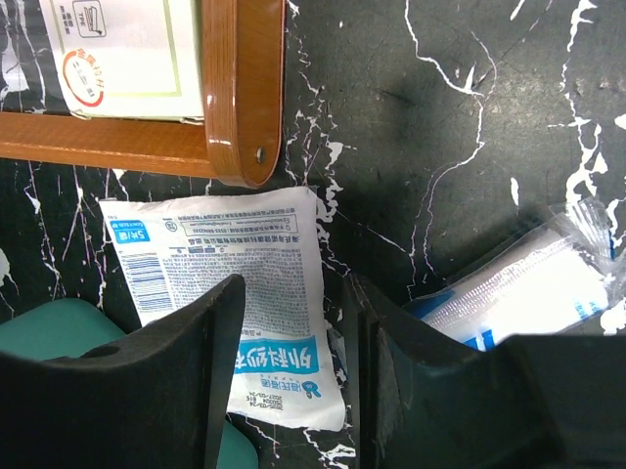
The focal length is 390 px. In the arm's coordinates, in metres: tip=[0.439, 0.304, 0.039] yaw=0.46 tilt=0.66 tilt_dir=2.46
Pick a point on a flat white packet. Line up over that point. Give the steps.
Flat white packet: pixel (210, 244)
Spot straight below the gripper: (292, 281)
Gap right in the picture ≈ -0.032 m
Gap up in the picture ≈ 0.014 m
Picture right, in the arm's axes = (cos(yaw), sin(yaw)) = (cos(0.46), sin(0.46)) = (0.896, 0.444)
Picture up, in the arm's axes = (-sin(yaw), cos(yaw)) = (-0.444, 0.896)
Move = gap right · picture right + gap up · picture up = -0.032 · (0.896, 0.444) + 0.014 · (-0.444, 0.896) = (-0.035, -0.002) m
New position = tip + move = (0.439, 0.304) + (-0.035, -0.002) = (0.404, 0.302) m
Distance to move = √((-0.035)² + (-0.002)²) = 0.035 m
Lined up already (within 0.02 m)? 0.035 ≥ 0.02, so no
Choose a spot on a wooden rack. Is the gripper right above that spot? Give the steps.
Wooden rack: pixel (235, 88)
Spot straight below the gripper: (292, 281)
Gap right in the picture ≈ -0.008 m
Gap up in the picture ≈ 0.069 m
Picture right, in the arm's axes = (cos(yaw), sin(yaw)) = (cos(0.46), sin(0.46)) = (0.896, 0.444)
Picture up, in the arm's axes = (-sin(yaw), cos(yaw)) = (-0.444, 0.896)
Move = gap right · picture right + gap up · picture up = -0.008 · (0.896, 0.444) + 0.069 · (-0.444, 0.896) = (-0.038, 0.058) m
New position = tip + move = (0.439, 0.304) + (-0.038, 0.058) = (0.401, 0.362) m
Distance to move = √((-0.038)² + 0.058²) = 0.069 m
Lined up (within 0.02 m)? 0.069 ≥ 0.02, so no
